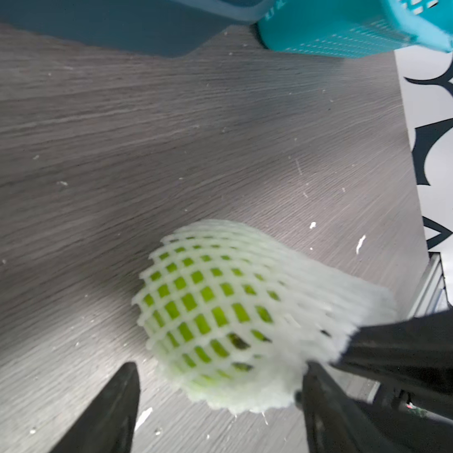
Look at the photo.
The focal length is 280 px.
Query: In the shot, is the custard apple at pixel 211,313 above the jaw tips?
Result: yes
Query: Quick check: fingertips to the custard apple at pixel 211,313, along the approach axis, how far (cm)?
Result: 2.4
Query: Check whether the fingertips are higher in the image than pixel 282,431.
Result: yes
